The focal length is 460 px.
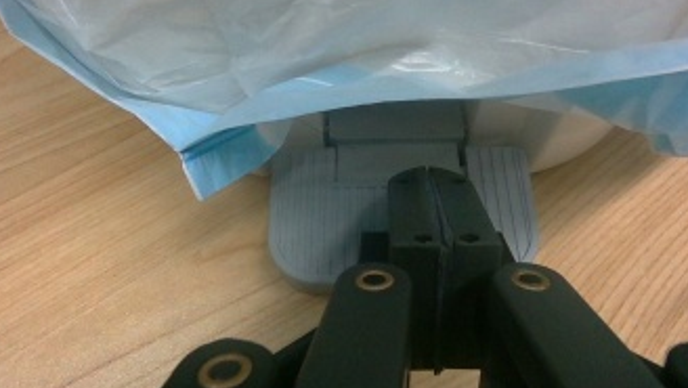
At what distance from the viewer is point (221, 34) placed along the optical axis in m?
0.08

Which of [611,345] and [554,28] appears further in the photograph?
[554,28]

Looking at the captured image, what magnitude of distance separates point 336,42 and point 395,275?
0.146ft

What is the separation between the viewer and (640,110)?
69 millimetres

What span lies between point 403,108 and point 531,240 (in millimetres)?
45

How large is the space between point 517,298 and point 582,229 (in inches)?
2.95

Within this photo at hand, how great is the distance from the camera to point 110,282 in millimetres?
124

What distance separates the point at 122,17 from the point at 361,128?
0.06 metres

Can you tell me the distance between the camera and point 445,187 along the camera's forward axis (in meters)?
0.09

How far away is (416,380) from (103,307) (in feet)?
0.26

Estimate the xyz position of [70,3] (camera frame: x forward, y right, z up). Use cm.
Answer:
(8.3, -4.7, 3.3)

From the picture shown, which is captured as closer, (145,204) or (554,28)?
(554,28)

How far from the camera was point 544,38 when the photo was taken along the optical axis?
0.08 meters

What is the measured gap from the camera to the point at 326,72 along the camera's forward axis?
8.9 cm

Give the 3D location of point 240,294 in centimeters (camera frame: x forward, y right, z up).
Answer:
(11.9, -2.6, -2.6)

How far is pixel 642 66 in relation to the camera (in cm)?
6.2

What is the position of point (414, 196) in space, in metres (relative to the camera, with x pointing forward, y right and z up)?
(0.089, 0.014, 0.000)

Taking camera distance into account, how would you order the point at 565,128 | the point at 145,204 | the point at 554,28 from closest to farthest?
the point at 554,28, the point at 565,128, the point at 145,204

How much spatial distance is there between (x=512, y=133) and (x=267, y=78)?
66 millimetres

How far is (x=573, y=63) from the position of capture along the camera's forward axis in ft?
0.22

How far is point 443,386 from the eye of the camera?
10.2 centimetres

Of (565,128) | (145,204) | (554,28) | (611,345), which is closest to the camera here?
(611,345)

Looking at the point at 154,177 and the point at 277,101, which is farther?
the point at 154,177
